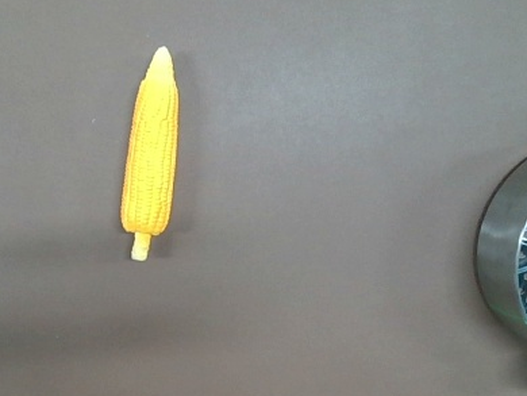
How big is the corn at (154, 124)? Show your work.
Real size: about 20.8 cm
Edges: (139, 260), (164, 48)
Size in pixels = sqrt((164 - 139)^2 + (260 - 48)^2) = 213 px
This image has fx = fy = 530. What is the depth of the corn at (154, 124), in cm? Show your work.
Distance from the camera = focal length * real size / size in pixels = 530 * 20.8 / 213 = 51.8 cm
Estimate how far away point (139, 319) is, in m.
0.58
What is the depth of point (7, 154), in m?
0.55
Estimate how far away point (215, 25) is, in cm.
51.8
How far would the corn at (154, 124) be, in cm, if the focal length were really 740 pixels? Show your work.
Distance from the camera = focal length * real size / size in pixels = 740 * 20.8 / 213 = 72.3 cm
